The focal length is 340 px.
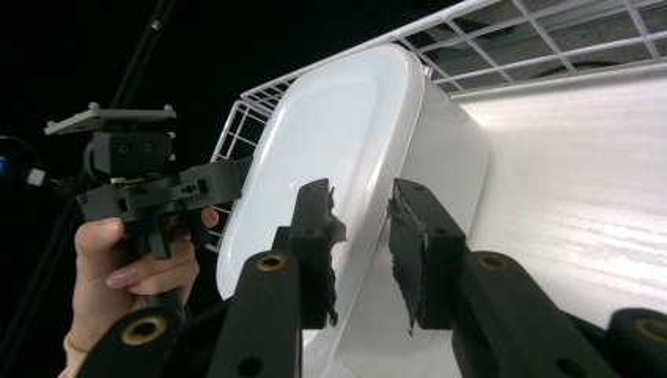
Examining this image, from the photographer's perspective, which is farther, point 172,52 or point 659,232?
point 172,52

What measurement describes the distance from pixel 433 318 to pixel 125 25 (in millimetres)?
941

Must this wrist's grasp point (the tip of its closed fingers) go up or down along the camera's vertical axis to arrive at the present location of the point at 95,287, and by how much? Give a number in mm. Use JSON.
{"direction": "down", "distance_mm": 57}

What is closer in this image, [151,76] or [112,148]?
[112,148]

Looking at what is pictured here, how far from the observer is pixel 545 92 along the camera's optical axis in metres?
0.150

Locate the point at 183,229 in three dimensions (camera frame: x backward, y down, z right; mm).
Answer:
(-231, 27, -101)

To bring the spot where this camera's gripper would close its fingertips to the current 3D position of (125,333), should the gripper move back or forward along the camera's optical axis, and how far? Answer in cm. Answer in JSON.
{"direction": "back", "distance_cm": 6.0}

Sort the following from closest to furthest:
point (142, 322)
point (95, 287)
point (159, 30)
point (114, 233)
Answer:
point (142, 322), point (114, 233), point (95, 287), point (159, 30)

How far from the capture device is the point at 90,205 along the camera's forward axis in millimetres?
206

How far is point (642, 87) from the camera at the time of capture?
0.400 feet

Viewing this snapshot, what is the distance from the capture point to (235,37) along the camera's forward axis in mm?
833

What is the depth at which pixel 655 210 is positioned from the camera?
0.109 m

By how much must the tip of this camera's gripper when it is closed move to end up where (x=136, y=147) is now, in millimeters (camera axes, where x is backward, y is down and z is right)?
(-111, -34, -138)

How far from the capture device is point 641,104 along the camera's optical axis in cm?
12.1

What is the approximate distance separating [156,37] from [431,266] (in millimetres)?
903

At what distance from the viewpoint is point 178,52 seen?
31.61 inches

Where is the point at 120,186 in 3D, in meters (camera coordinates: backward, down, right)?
(-0.193, -0.001, -0.120)

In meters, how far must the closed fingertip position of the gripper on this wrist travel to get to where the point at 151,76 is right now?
0.855

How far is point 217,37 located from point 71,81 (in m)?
0.345

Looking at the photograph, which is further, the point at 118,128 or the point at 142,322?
the point at 118,128

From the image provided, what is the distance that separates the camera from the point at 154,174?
237 millimetres

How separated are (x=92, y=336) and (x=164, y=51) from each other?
72.8 centimetres

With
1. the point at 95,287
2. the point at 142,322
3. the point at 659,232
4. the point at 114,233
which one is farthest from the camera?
the point at 95,287

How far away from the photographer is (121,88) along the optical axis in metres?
0.785

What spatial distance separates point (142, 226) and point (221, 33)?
744mm

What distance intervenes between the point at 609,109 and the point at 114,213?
244 millimetres

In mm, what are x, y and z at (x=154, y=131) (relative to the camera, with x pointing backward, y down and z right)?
(-236, -39, -123)
